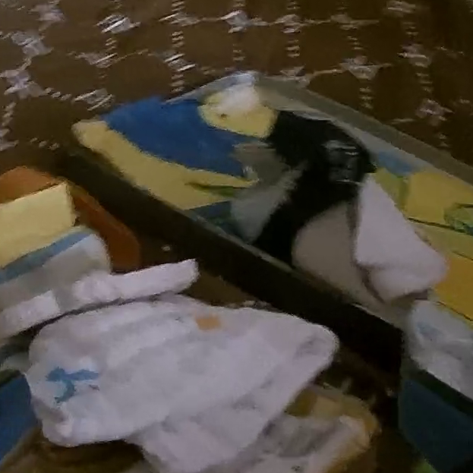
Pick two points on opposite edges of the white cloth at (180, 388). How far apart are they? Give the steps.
Physical size ~ 10.3 cm
Edges: (30, 364), (287, 406)
Apparent size = sqrt((287 - 30)**2 + (406 - 364)**2) = 260 px
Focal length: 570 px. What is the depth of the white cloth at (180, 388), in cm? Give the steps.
Distance from the camera = focal length * physical size / apparent size = 570 * 10.3 / 260 = 22.6 cm
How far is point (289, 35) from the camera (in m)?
0.606
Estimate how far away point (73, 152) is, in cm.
44.1
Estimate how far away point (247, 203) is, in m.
0.379
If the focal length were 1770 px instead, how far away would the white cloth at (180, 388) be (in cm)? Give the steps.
Distance from the camera = focal length * physical size / apparent size = 1770 * 10.3 / 260 = 70.1 cm
